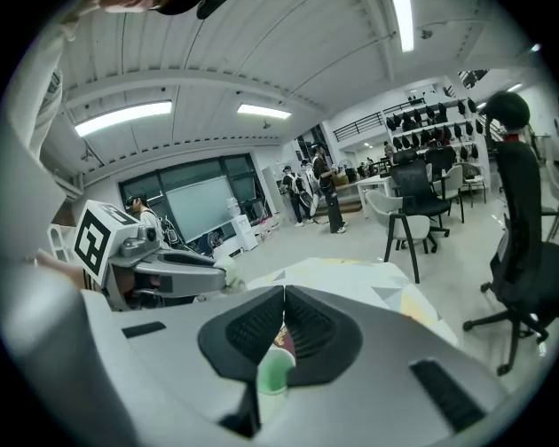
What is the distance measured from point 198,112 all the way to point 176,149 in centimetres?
113.3

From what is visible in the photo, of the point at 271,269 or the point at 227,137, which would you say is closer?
the point at 271,269

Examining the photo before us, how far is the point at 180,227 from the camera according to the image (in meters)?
2.686

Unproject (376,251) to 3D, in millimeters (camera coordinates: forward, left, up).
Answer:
(1415, -1205, -355)

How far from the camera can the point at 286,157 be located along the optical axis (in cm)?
446.4

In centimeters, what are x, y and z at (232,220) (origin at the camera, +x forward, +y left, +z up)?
(303.3, 111.1, 7.1)

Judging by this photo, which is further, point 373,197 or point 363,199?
point 363,199

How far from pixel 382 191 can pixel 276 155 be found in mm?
3377

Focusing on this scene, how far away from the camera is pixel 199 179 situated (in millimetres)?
3108

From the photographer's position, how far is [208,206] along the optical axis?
3.174 metres

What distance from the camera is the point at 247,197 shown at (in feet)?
13.281

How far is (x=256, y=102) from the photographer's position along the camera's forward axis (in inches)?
79.86

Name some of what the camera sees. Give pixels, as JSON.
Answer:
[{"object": "cup", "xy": [273, 374]}]

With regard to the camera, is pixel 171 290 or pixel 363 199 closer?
pixel 171 290

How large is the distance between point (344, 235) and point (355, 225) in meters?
0.389

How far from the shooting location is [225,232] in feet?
11.493

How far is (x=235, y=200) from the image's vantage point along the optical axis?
305.5cm

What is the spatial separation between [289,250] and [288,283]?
1987 mm
